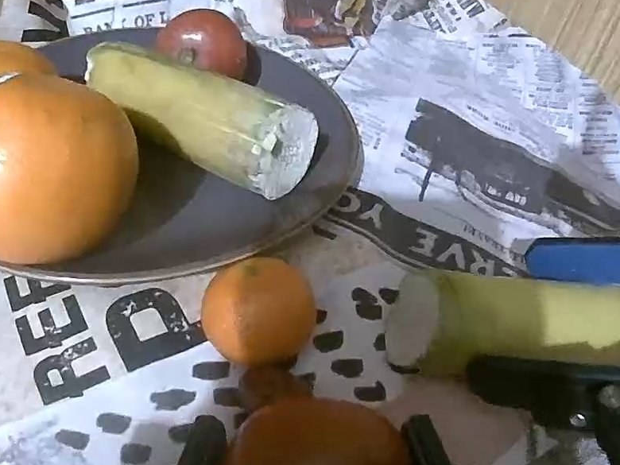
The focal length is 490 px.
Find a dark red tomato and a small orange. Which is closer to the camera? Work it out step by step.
Dark red tomato: at (202, 38), depth ≈ 19.6 cm
Small orange: at (259, 304), depth ≈ 13.5 cm
Depths: 13.5 < 19.6
Closer to the camera: small orange
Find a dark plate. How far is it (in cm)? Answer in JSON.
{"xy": [184, 224], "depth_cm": 17.0}
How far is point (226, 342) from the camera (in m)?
0.14
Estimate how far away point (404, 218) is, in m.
0.21
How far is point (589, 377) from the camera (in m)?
0.12
